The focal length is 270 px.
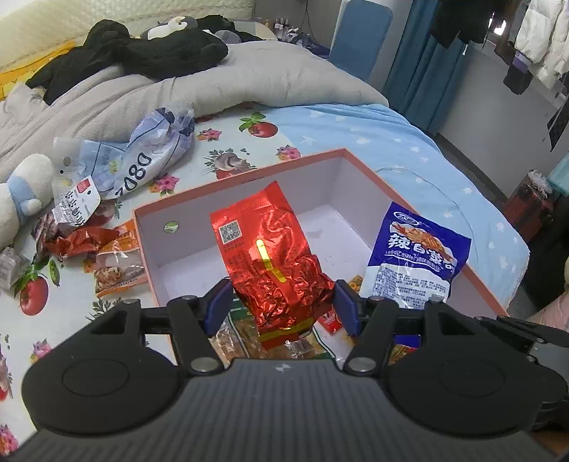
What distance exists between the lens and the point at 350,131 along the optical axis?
2.063 ft

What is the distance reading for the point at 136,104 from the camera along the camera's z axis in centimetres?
46.4

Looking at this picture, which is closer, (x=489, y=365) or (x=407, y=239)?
(x=489, y=365)

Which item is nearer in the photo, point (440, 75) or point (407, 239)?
point (407, 239)

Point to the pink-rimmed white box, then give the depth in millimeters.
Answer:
[245, 176], 314 millimeters

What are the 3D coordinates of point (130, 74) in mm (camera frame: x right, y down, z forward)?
(-432, -436, 559)

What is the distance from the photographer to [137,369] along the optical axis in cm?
5.3

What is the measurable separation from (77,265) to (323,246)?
0.381 metres

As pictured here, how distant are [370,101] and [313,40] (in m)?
1.243

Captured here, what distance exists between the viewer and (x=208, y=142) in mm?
526

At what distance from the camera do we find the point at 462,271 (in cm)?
26.1

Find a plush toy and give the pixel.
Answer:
[20,191]

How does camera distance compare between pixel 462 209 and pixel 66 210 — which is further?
pixel 462 209

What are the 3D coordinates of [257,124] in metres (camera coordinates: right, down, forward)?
(-0.063, -0.250, 0.590)

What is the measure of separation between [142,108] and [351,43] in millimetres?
1422

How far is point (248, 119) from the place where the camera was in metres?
0.599

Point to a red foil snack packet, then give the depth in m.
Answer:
(265, 256), 0.154 m

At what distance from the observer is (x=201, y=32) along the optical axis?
0.672 m

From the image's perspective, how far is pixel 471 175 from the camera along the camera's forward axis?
171.6 cm

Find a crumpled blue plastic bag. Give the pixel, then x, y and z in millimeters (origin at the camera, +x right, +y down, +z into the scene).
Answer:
(142, 159), at (-242, -119, 395)

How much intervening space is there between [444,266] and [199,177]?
1.340 feet
